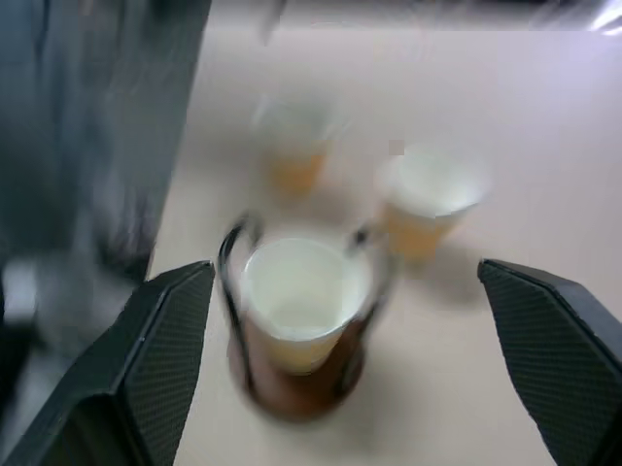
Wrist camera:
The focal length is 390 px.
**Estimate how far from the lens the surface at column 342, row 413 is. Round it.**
The depth is 0.28 m.

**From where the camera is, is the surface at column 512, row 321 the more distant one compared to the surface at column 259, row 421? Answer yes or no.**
no

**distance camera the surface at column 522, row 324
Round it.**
0.08 m, roughly.

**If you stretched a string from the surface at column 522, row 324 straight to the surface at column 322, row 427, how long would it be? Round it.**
approx 0.22 m

